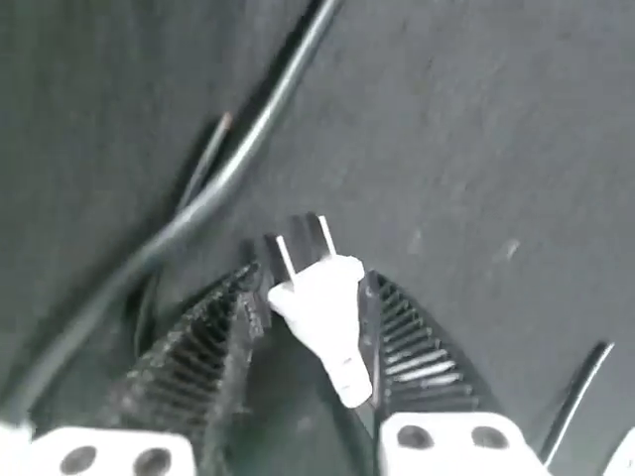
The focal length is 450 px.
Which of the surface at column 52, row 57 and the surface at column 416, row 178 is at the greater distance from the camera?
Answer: Looks like the surface at column 416, row 178.
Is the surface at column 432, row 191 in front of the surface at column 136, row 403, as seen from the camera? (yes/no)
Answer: no
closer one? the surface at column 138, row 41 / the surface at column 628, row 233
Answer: Closer: the surface at column 138, row 41
